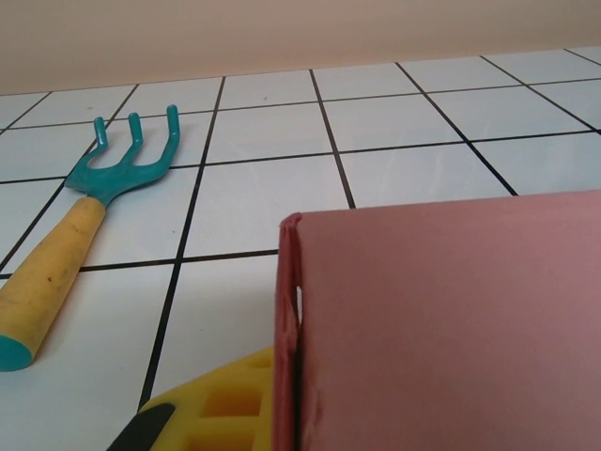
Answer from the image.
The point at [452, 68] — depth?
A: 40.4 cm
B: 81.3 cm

A

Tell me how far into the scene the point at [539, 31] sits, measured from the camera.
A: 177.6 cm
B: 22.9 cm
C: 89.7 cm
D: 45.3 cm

D

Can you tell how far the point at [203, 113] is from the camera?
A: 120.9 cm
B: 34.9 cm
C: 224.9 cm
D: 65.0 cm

B

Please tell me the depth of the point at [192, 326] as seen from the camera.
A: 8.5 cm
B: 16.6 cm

B

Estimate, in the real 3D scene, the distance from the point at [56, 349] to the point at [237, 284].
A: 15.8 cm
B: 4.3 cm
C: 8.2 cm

C

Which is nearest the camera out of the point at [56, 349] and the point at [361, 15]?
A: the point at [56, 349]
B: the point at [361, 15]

A

